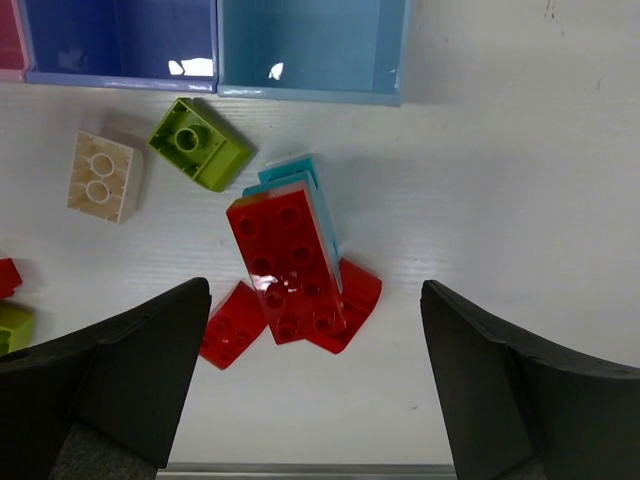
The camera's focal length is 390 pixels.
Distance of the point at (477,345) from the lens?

9.2cm

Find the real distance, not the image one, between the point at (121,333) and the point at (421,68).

20.2cm

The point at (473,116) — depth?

23.0cm

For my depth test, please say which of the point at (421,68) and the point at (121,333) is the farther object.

The point at (421,68)

